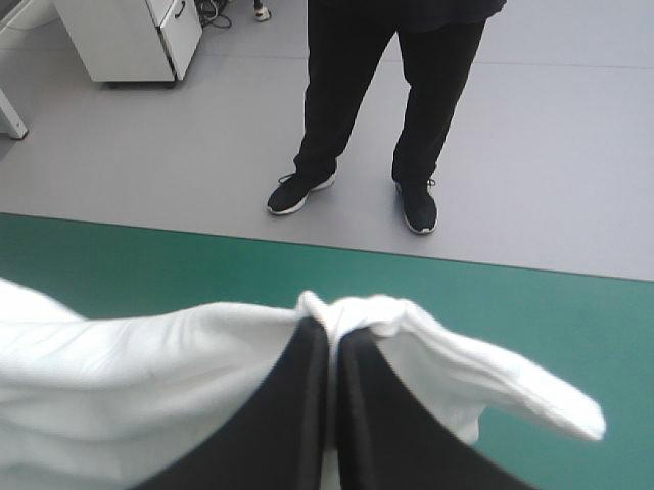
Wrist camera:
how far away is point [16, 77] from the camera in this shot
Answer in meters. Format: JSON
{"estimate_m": 2.287}
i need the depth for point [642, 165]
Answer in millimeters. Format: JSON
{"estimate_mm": 1635}
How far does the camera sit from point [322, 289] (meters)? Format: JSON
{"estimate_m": 0.606}
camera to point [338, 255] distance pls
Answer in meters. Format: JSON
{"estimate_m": 0.639}
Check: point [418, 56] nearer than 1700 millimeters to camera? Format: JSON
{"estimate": true}
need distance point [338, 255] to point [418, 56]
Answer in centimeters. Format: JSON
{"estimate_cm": 68.4}
